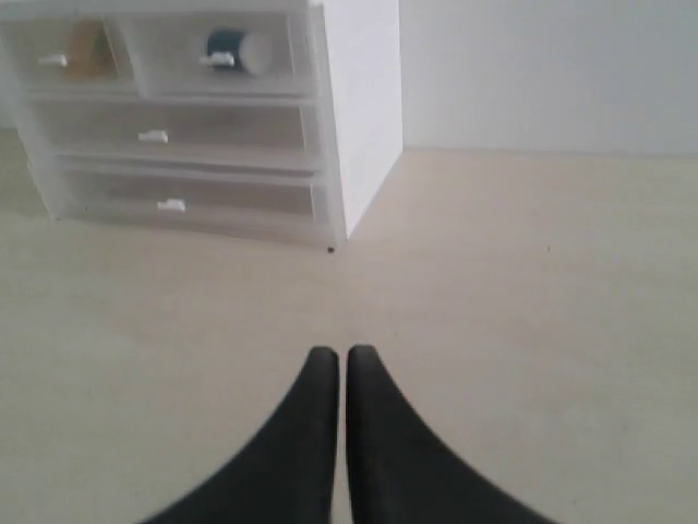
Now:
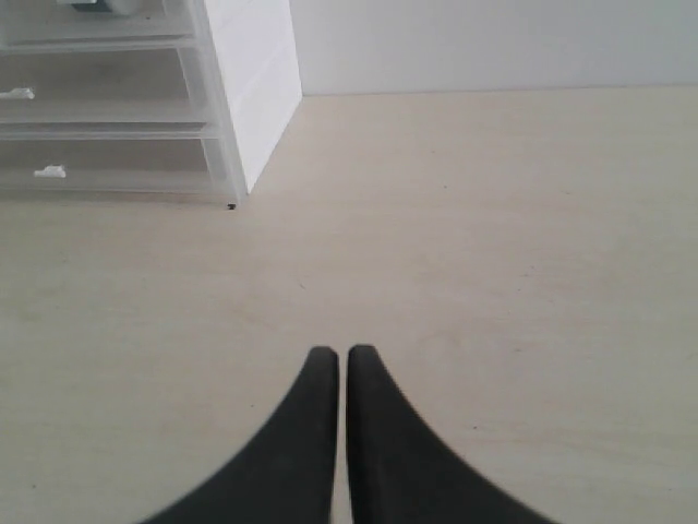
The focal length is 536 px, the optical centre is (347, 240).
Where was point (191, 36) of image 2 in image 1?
[314, 96]
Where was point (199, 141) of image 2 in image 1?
[308, 188]
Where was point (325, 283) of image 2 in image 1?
[419, 336]
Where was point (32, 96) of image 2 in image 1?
[166, 139]
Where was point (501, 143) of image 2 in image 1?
[605, 208]
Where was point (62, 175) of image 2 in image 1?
[182, 209]
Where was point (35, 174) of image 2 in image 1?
[158, 206]
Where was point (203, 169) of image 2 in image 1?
[308, 214]
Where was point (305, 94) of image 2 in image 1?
[407, 146]
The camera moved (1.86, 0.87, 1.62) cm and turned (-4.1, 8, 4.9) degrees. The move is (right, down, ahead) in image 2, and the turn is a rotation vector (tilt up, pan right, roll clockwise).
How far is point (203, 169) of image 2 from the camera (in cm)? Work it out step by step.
In image 1: (308, 214)
Lens distortion: small
With the camera's turn undone = (308, 214) rotated by (4.1, -8, -4.9) degrees = (227, 181)
Disparity in x = 227 − 203 = 24 px
Pixels from centre = 227 − 347 = -120 px
Depth = (focal length × move right − pixels from centre × move ahead) ÷ disparity = (536 × 1.86 − (-120) × 1.62) ÷ 24 = (996.96 − (-194.4)) ÷ 24 = 1191.36 ÷ 24 = 49.6 cm
